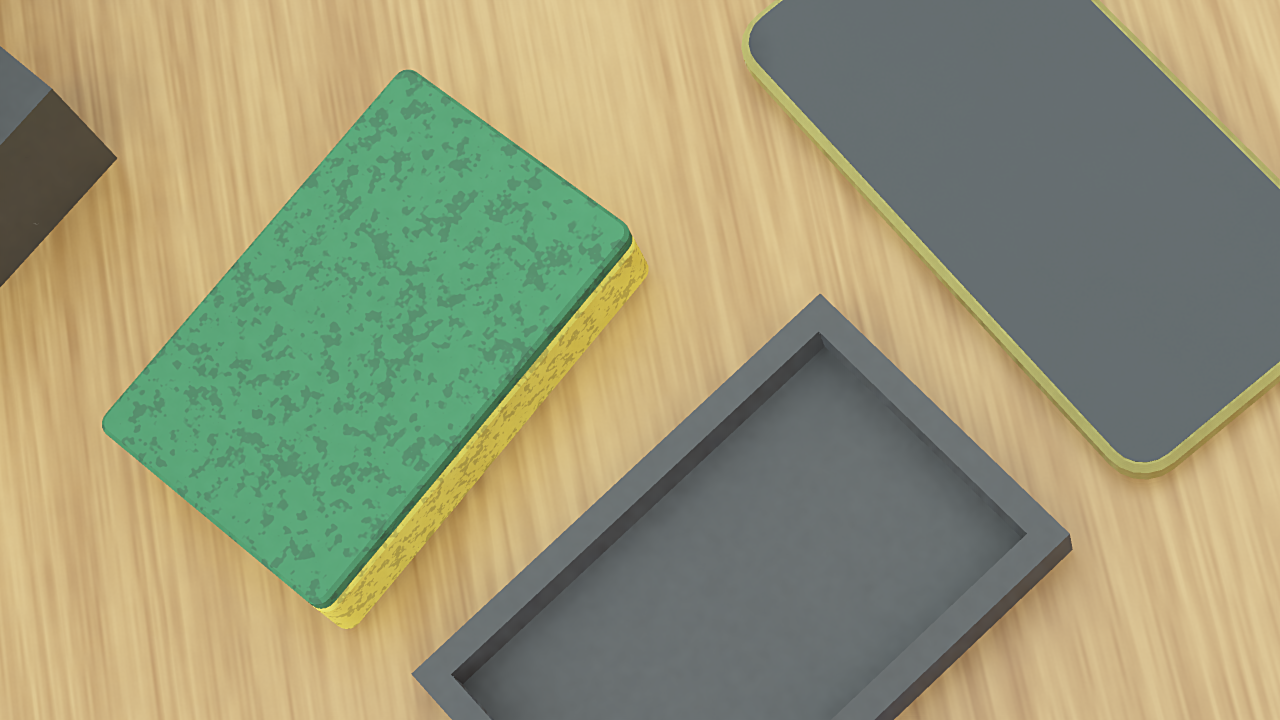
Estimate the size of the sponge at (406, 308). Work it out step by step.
Real size ≈ 11.2 cm
Opposite edges: (222, 530), (532, 157)
Apparent size = sqrt((532 - 222)^2 + (530 - 157)^2) = 485 px
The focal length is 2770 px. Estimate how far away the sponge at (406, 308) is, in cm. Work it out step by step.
Distance = focal length * real size / apparent size = 2770 * 11.2 / 485 = 64.0 cm
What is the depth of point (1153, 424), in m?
0.62
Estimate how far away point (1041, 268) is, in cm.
63.2
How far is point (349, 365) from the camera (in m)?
0.64
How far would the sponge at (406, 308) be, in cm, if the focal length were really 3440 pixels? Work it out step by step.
Distance = focal length * real size / apparent size = 3440 * 11.2 / 485 = 79.4 cm
